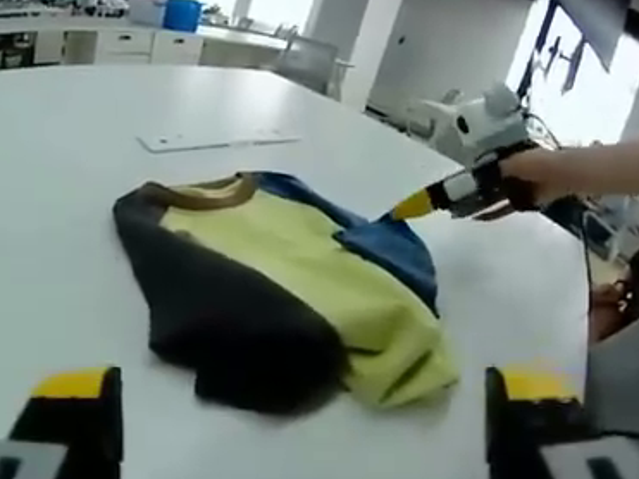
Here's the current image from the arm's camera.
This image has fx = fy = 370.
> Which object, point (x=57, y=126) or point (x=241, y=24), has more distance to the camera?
point (x=241, y=24)
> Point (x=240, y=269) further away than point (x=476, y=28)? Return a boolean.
False
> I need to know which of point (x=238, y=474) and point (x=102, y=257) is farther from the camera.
point (x=102, y=257)
